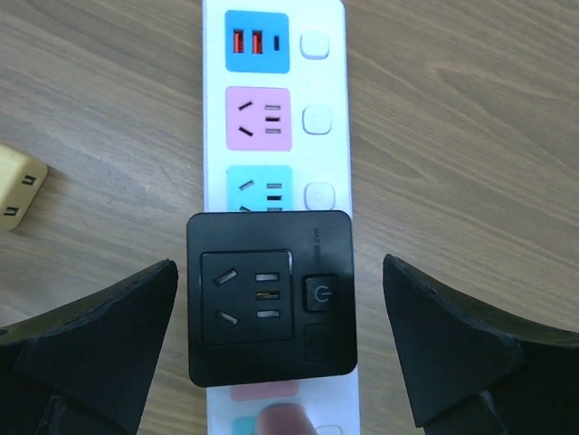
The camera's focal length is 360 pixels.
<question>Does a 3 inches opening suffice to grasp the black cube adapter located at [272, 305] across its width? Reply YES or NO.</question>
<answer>YES</answer>
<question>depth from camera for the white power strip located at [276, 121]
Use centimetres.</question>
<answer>About 18.7 centimetres from the camera.</answer>
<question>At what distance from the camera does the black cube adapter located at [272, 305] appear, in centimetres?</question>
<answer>The camera is 12.3 centimetres from the black cube adapter located at [272, 305].</answer>
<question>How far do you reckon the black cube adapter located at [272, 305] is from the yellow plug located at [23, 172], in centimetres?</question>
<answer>About 14.5 centimetres apart.</answer>
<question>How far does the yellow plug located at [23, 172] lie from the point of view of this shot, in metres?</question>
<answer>Roughly 0.174 metres.</answer>
